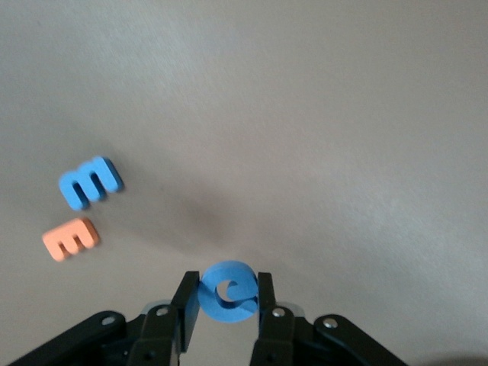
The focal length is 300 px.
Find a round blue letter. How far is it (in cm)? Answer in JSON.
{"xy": [227, 291], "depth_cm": 14.7}
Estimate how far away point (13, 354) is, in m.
0.219
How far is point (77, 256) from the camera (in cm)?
20.8
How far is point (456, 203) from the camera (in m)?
0.209
